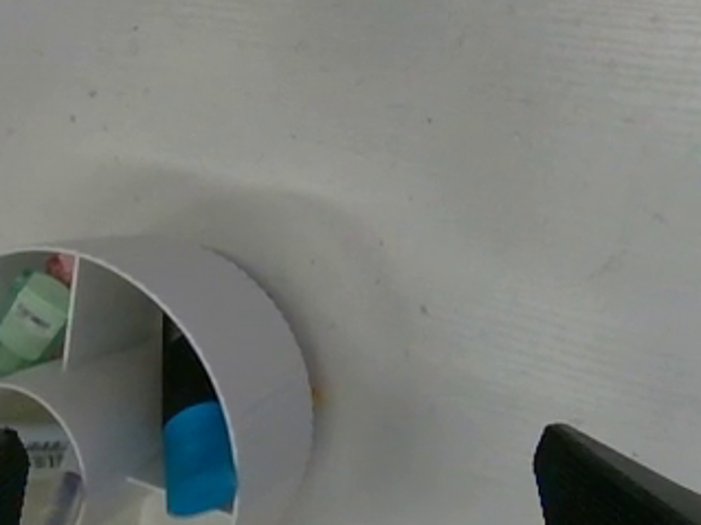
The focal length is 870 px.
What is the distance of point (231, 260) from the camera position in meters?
0.376

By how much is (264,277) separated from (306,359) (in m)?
0.039

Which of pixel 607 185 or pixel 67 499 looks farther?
pixel 607 185

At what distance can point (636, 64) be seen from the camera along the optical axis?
31.8 cm

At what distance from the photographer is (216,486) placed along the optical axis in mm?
274

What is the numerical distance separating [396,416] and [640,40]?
0.556ft

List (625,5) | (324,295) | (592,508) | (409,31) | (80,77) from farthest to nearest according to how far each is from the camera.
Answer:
(80,77)
(324,295)
(409,31)
(625,5)
(592,508)

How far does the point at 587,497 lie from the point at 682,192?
216 mm

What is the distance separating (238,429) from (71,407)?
0.055m

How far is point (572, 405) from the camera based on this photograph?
33.6 cm

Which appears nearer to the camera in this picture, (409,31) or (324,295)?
(409,31)

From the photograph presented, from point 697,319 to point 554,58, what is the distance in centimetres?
10.8

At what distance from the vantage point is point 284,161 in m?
0.364

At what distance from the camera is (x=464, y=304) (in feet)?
1.133

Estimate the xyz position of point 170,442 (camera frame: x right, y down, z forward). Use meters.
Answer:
(-0.061, 0.061, 0.287)

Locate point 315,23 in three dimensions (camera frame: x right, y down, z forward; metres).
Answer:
(-0.015, -0.096, 0.354)

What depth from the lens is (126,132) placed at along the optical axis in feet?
1.268

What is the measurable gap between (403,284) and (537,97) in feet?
0.287

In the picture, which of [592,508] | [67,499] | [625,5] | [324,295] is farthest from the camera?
[324,295]

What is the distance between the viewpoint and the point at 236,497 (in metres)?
0.278

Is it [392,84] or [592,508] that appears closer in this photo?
[592,508]

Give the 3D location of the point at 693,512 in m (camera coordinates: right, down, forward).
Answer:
(0.041, 0.030, 0.103)

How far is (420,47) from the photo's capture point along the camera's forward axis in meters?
0.341
